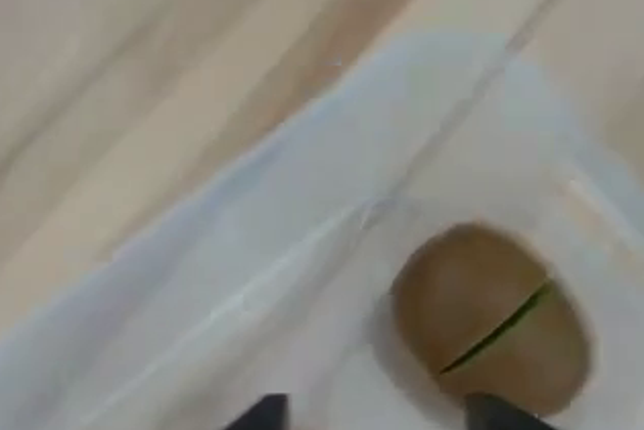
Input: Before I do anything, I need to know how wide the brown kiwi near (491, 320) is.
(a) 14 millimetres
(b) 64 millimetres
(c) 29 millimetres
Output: b
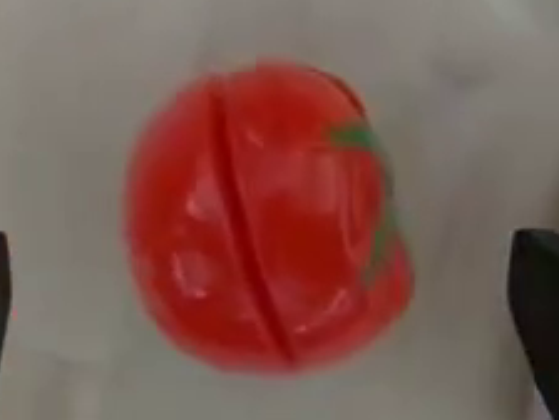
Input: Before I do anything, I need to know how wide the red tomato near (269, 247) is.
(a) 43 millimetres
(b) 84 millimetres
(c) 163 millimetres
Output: a
